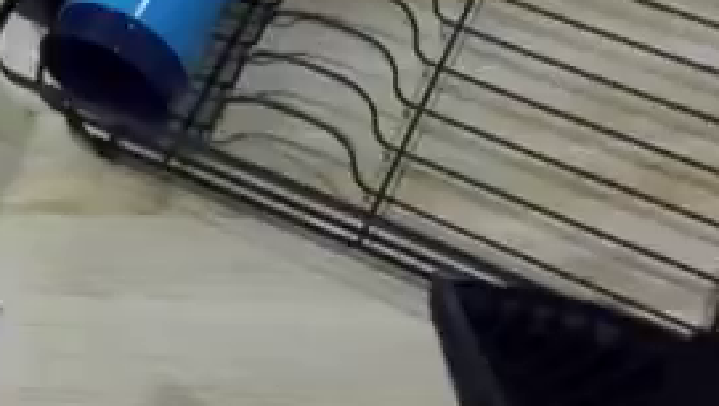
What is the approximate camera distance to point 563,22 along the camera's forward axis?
55.6 cm

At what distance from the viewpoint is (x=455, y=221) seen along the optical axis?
0.508 metres

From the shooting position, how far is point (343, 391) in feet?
1.546

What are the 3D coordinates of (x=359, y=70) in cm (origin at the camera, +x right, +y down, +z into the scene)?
(-0.1, -7.3, 54.0)

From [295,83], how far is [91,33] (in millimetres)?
131

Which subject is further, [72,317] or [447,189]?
[447,189]

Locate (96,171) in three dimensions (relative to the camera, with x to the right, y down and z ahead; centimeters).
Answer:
(-14.3, -1.7, 51.4)

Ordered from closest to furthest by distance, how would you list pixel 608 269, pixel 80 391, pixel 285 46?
pixel 80 391, pixel 608 269, pixel 285 46

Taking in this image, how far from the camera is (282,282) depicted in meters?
0.492

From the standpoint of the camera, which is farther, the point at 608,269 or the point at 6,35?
the point at 6,35

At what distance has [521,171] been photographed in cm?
52.0

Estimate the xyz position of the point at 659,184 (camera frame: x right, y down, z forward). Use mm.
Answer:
(147, -9, 519)

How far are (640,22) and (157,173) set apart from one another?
0.273 m

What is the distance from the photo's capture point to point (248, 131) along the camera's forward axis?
0.526 meters

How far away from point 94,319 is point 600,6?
1.058ft

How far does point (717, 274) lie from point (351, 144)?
0.188 m

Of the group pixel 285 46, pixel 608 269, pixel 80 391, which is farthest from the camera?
pixel 285 46

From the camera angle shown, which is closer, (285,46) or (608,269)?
(608,269)

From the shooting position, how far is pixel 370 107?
532 mm

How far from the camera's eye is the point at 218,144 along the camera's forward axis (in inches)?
20.58

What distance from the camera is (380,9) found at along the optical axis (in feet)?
1.824

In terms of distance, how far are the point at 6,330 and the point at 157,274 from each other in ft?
0.272

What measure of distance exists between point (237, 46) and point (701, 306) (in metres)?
0.272
